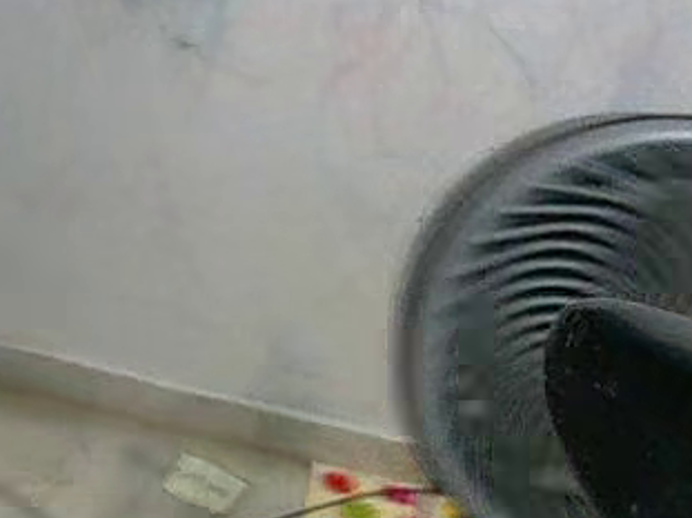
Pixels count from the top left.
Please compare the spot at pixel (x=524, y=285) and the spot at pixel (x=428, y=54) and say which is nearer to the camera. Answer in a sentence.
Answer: The spot at pixel (x=524, y=285) is nearer the lens.
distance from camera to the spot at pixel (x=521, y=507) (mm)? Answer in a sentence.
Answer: That's 544 millimeters.
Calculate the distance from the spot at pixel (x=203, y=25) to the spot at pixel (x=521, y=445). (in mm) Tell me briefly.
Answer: Estimated: 823 millimeters.
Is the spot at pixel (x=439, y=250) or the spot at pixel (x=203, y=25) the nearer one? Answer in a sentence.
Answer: I'd say the spot at pixel (x=439, y=250).
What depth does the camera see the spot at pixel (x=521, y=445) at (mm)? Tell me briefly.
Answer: Somewhere near 540 millimeters.
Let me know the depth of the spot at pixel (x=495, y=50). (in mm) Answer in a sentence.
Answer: I'd estimate 1183 millimeters.
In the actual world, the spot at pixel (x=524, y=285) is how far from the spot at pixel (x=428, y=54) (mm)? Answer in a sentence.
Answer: I get 733 millimeters.
